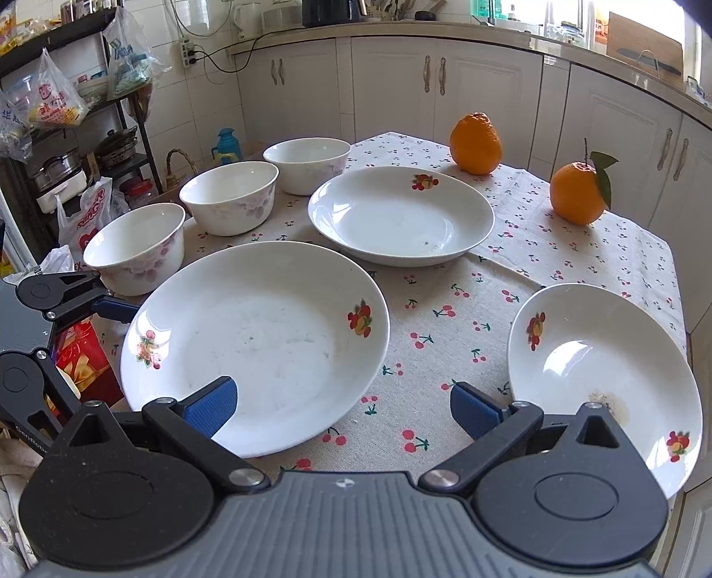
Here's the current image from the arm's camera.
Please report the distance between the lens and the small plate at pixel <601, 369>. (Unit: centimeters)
19.6 centimetres, roughly.
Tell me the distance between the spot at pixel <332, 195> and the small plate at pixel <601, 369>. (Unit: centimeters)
Just about 30.9 centimetres.
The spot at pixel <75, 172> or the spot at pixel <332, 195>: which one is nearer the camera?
Going with the spot at pixel <332, 195>.
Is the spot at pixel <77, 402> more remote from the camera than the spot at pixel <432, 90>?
No.
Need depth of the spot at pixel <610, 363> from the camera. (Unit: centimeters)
20.1 centimetres.
